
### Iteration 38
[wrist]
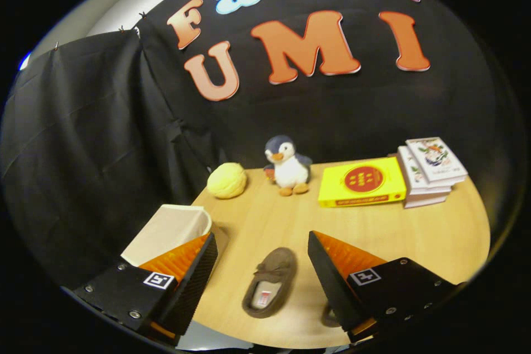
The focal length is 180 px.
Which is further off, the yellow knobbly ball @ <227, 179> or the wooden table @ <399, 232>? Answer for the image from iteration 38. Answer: The yellow knobbly ball.

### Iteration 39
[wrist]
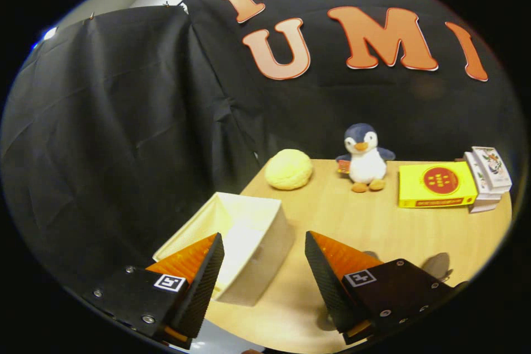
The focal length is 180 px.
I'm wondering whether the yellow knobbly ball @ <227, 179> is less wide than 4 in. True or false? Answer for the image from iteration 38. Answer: False.
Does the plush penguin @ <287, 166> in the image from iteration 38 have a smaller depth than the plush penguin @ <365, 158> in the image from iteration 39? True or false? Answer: False.
